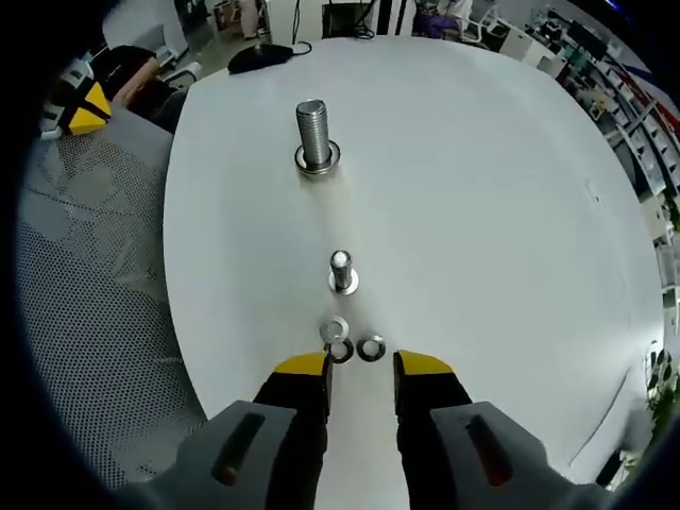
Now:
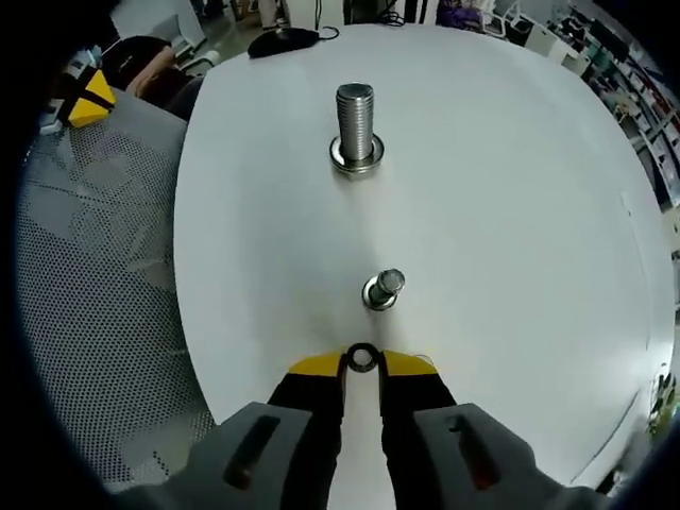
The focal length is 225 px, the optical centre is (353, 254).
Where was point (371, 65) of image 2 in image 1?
[338, 77]
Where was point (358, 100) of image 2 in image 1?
[313, 114]
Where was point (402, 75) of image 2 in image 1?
[366, 85]
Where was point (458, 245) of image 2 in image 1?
[411, 234]
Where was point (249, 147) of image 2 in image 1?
[228, 157]
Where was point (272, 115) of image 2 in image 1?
[248, 128]
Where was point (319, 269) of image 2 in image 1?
[287, 259]
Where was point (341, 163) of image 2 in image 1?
[304, 167]
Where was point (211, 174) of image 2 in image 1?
[196, 183]
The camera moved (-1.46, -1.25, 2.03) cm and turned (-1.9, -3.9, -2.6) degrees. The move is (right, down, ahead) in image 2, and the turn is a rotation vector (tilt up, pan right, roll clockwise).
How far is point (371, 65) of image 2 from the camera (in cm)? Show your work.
Match in image 1: (338, 77)
Lens distortion: too large to triangulate
Depth ≈ 19.1 cm
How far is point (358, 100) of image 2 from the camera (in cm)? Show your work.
Match in image 1: (313, 114)
Lens distortion: too large to triangulate
Depth ≈ 8.9 cm
